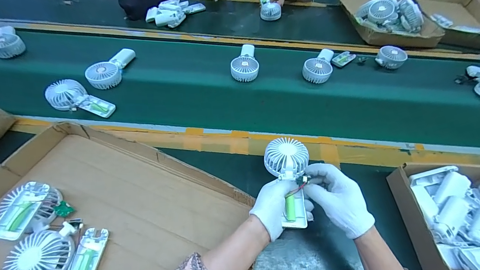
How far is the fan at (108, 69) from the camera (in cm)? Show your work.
Endpoints: (87, 80), (135, 54)
True size ≈ 17.4 cm
Size in pixels = √((135 - 87)² + (80 - 54)²) = 55 px
Focal length ≈ 210 px
Distance from the camera = focal length × true size / size in pixels = 210 × 17.4 / 55 = 66.4 cm
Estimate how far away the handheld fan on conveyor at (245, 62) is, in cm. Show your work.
Endpoints: (244, 44), (244, 82)
True size ≈ 12.8 cm
Size in pixels = 82 - 44 = 38 px
Distance from the camera = focal length × true size / size in pixels = 210 × 12.8 / 38 = 70.7 cm
